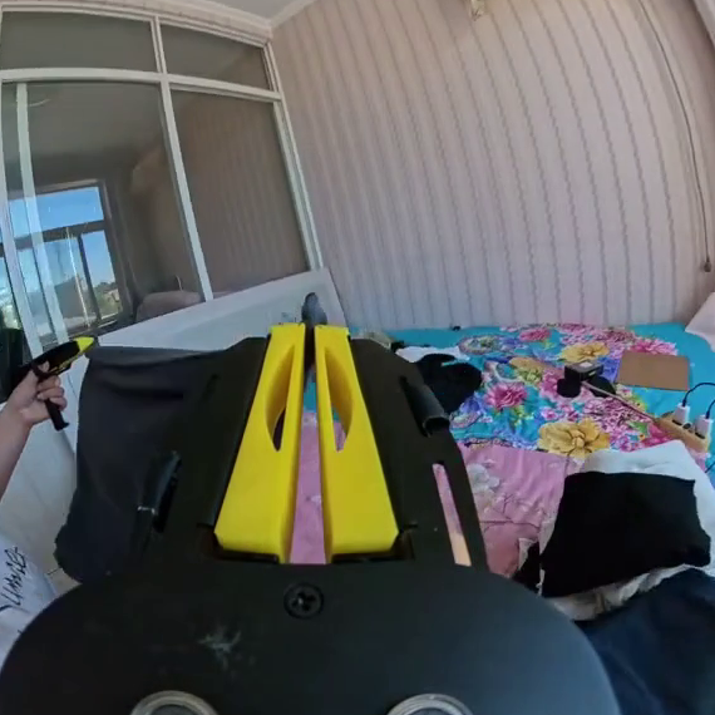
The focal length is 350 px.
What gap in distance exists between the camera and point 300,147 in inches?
84.34

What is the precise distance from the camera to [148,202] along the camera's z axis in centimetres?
153.0

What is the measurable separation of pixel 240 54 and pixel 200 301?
1.777 m

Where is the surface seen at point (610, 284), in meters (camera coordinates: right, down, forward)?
(1.296, -0.335, 1.521)

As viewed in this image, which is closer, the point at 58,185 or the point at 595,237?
the point at 58,185

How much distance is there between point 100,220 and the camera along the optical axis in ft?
4.433

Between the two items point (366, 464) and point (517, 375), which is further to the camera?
point (517, 375)

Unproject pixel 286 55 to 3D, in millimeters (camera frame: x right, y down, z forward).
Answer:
(-433, -2129, 1877)

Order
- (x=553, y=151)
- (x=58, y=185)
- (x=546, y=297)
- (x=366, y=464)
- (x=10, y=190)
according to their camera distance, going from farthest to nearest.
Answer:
(x=546, y=297) → (x=553, y=151) → (x=58, y=185) → (x=10, y=190) → (x=366, y=464)

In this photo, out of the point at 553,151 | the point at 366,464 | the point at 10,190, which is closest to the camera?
the point at 366,464

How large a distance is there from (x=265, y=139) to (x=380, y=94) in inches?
33.17

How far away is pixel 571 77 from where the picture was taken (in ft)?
3.935

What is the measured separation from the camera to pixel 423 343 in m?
1.914

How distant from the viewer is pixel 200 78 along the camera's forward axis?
1559 mm

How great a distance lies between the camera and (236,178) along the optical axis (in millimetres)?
1923

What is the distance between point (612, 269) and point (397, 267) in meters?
1.239

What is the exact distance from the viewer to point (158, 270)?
1.629 m

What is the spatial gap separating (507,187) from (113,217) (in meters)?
2.050

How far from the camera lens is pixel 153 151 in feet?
4.894

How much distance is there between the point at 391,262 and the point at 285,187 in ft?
3.017

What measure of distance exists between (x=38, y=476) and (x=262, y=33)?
10.002 feet

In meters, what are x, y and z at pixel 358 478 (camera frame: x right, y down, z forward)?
(0.001, 0.025, 0.072)

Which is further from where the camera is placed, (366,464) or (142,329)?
(142,329)
